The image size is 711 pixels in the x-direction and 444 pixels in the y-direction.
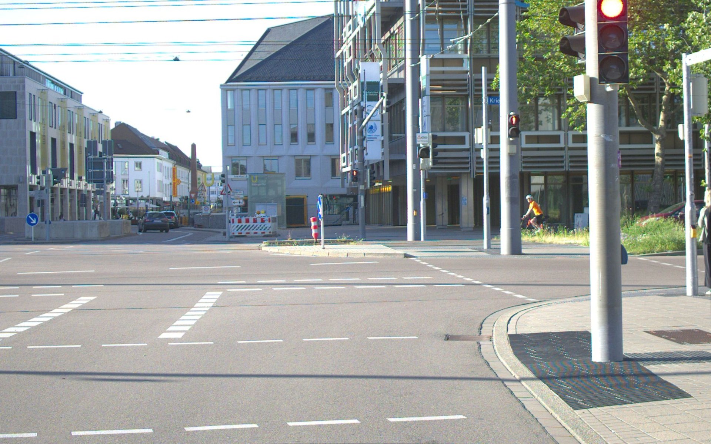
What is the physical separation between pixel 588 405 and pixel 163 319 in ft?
25.9

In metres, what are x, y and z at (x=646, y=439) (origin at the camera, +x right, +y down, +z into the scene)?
(1.85, 1.39, 7.98)

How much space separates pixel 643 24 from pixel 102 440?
5257 cm

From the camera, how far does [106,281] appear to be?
75.4 feet

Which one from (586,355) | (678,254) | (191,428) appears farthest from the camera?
(678,254)

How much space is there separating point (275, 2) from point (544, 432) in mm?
27134

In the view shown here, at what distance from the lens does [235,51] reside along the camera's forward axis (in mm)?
36948

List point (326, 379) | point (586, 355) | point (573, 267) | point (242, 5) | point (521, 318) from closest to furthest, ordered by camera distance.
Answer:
point (326, 379), point (586, 355), point (521, 318), point (573, 267), point (242, 5)

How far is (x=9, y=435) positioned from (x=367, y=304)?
1024 cm

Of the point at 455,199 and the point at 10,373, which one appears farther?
the point at 455,199

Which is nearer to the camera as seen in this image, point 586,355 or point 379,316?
point 586,355

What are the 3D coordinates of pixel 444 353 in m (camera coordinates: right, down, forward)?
(0.89, 1.32, 12.34)

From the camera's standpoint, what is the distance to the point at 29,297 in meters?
19.4

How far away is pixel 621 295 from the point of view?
19.4m

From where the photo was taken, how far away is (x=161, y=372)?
1097 cm

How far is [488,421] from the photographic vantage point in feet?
28.2

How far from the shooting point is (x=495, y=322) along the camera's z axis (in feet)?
50.3

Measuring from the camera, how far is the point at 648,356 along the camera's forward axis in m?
11.8

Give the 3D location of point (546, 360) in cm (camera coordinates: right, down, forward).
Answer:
(178, 131, 1168)

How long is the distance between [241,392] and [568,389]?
2.58m

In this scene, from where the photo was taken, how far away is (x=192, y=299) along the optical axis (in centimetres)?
1896

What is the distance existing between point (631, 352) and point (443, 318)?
4.29 m

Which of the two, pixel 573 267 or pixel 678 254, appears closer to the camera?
pixel 573 267
